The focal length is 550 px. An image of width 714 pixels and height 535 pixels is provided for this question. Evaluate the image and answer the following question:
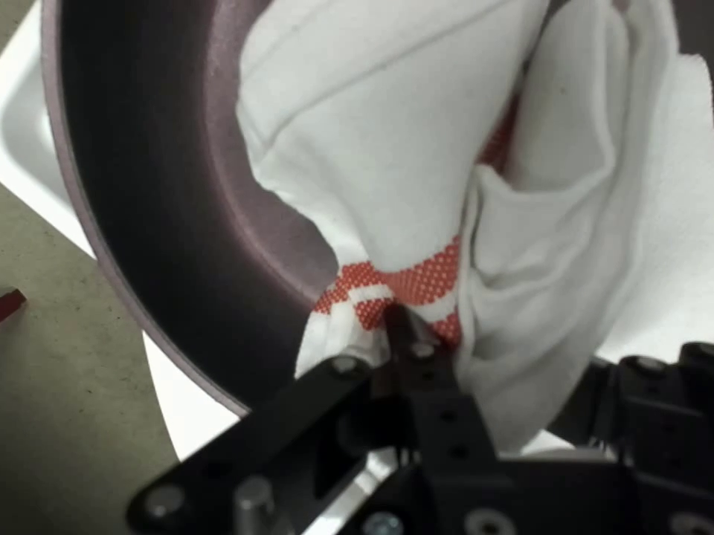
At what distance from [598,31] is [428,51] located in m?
0.038

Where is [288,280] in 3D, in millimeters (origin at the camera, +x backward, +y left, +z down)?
(-271, 34, 7)

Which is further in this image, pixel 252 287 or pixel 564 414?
pixel 252 287

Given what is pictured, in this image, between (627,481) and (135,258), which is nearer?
(627,481)

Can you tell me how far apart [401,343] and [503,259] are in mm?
32

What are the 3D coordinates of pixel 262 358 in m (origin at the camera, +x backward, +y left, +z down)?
(-0.254, 0.044, 0.043)

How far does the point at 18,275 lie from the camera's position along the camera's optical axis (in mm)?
1237

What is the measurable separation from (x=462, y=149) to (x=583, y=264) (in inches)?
1.58

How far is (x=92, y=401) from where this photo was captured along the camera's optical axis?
136.0cm

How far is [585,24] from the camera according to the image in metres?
0.126

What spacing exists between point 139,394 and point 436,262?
137.2 cm

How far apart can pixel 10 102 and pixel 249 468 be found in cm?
23.0

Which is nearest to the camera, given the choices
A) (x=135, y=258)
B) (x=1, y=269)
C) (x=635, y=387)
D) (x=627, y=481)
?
(x=627, y=481)

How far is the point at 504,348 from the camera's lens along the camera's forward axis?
13.4 cm

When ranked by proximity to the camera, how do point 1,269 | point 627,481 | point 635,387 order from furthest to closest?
point 1,269, point 635,387, point 627,481

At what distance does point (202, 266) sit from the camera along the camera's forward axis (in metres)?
0.251

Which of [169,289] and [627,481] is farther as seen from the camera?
[169,289]

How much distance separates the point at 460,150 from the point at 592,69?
0.034m

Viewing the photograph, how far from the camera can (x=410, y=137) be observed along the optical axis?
0.428ft

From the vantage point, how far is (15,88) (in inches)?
9.38

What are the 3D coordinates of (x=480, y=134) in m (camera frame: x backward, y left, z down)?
(-0.130, -0.029, -0.031)

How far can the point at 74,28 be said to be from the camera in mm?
199

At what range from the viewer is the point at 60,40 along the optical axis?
0.640 ft
